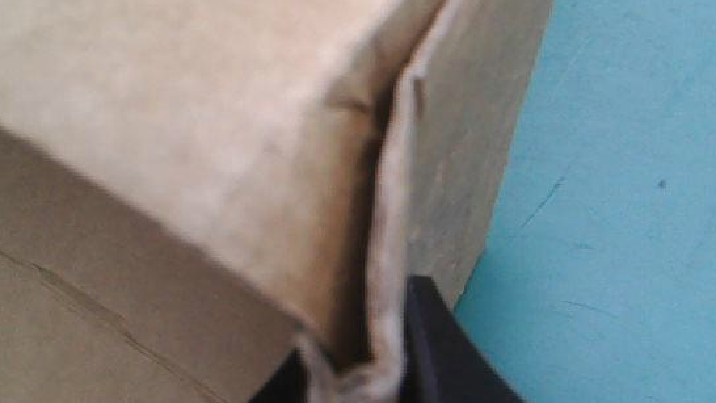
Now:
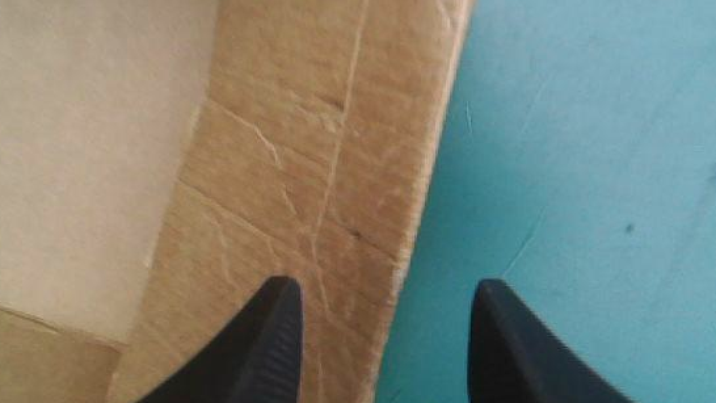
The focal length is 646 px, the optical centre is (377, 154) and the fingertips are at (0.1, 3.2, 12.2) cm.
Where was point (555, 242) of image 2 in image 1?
[584, 193]
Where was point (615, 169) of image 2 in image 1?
[648, 128]
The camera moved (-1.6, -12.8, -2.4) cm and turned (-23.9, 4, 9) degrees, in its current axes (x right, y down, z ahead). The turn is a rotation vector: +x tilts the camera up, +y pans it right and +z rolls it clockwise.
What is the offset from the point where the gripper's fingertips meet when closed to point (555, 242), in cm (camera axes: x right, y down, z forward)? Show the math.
Same point in image 1: (584, 193)
Lens distortion: small
Without the rotation = (584, 193) rotated by (23.9, -4, -9) degrees = (530, -116)
Disparity in y = -116 - 242 = -358 px
Pixels from centre = -116 - 154 = -270 px
Depth = (focal length * move down - pixels from centre * move ahead) / disparity = (646 * (-12.8) - (-270) * (-2.4)) / (-358) = (-8268.8 - 648) / (-358) = -8916.8 / (-358) = 24.9 cm
Right of the camera = (x - centre x) * depth / focal length = (555 - 377) * 24.9 / 646 = 6.9 cm
Down from the camera = (y - centre y) * depth / focal length = (242 - 154) * 24.9 / 646 = 3.4 cm
Offset = (right, down, depth) - fingertips = (6.9, 3.4, 24.9) - (0.1, 3.2, 12.2) = (6.8, 0.2, 12.7) cm
Would closing now pinch that exact spot? no
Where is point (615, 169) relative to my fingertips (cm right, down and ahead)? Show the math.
Same point in image 1: (648, 128)
Lens distortion: small
Without the rotation = (648, 128) rotated by (23.9, -4, -9) degrees = (596, -203)
Disparity in y = -203 - 169 = -372 px
Pixels from centre = -203 - 154 = -357 px
Depth = (focal length * move down - pixels from centre * move ahead) / disparity = (646 * (-12.8) - (-357) * (-2.4)) / (-372) = (-8268.8 - 856.8) / (-372) = -9125.6 / (-372) = 24.5 cm
Right of the camera = (x - centre x) * depth / focal length = (615 - 377) * 24.5 / 646 = 9.0 cm
Down from the camera = (y - centre y) * depth / focal length = (169 - 154) * 24.5 / 646 = 0.6 cm
Offset = (right, down, depth) - fingertips = (9.0, 0.6, 24.5) - (0.1, 3.2, 12.2) = (8.9, -2.6, 12.3) cm
Would closing now pinch that exact spot? no
